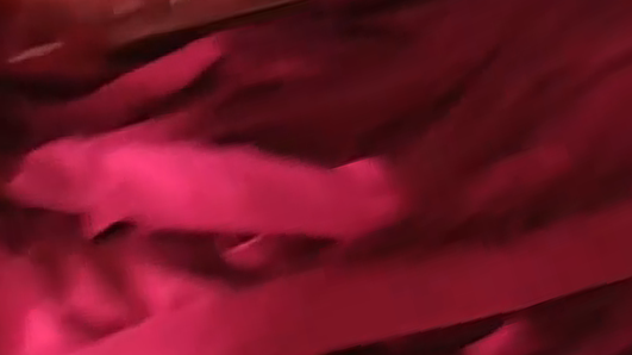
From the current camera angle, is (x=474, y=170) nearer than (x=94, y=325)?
No

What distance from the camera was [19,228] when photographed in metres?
0.366

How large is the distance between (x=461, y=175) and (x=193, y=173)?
128 mm

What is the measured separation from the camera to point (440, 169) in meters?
0.384

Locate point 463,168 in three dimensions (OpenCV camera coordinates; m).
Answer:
(0.072, -0.004, 0.387)

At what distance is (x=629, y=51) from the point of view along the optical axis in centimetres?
44.1

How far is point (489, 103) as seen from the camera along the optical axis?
0.417 meters

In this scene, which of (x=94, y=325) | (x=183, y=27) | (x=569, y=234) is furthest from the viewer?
(x=183, y=27)

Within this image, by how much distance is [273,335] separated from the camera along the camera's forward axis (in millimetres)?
324

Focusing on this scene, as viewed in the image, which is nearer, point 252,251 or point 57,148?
point 252,251

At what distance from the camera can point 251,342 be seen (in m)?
0.321

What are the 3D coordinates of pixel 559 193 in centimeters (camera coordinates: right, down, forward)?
(11.8, 0.8, 38.2)

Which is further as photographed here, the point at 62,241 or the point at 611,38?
the point at 611,38

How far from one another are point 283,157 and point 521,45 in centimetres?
17.8

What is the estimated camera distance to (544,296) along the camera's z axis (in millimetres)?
352

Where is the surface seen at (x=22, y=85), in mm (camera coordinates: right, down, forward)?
(-181, -56, 497)

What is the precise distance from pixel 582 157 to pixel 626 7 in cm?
12.5

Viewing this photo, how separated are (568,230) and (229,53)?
203 mm

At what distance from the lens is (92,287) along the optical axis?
1.126ft

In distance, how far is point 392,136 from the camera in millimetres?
393

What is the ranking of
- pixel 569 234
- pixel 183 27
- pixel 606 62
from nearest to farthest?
pixel 569 234, pixel 606 62, pixel 183 27

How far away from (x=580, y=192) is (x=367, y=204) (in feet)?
0.375

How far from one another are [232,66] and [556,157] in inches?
6.92
